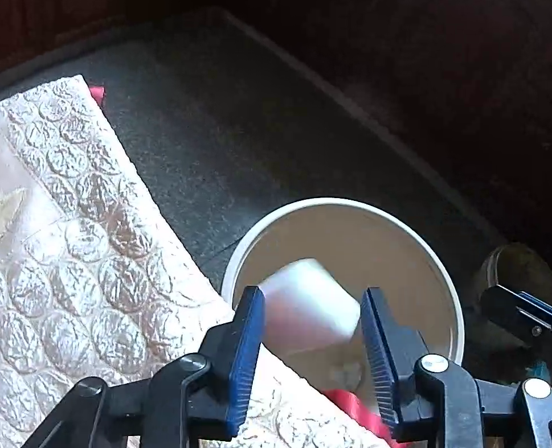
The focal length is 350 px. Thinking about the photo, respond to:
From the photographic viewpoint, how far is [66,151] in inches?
10.27

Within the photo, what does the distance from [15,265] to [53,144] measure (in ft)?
0.383

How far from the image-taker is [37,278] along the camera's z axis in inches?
7.99

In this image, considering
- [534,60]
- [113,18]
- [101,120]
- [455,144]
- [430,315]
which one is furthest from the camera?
[113,18]

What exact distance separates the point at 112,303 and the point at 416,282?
0.313 metres

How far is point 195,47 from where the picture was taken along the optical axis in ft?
4.183

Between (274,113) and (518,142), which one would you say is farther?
(274,113)

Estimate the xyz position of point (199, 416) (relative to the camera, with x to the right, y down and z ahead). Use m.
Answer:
(-0.018, 0.042, 0.067)

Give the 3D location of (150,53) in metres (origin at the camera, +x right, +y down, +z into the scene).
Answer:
(-0.507, -0.661, 1.202)

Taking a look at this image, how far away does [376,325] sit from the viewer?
99mm

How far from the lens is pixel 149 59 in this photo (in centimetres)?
118.3

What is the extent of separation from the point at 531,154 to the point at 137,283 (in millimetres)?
1051

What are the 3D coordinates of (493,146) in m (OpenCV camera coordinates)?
(0.647, -0.233, 0.891)

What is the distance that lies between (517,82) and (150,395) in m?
1.049

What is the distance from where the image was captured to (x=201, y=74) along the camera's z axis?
1.185 m

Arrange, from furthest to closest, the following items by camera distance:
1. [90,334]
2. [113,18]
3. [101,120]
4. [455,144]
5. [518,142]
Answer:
[113,18] → [455,144] → [518,142] → [101,120] → [90,334]

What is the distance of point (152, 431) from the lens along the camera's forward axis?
0.059 m

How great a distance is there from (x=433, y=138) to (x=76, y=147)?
41.09 inches

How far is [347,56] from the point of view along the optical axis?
3.591 feet

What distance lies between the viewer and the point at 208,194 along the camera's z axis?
92.0 centimetres

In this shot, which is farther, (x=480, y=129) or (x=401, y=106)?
(x=401, y=106)

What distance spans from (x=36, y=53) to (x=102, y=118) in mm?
1130

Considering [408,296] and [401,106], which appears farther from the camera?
[401,106]
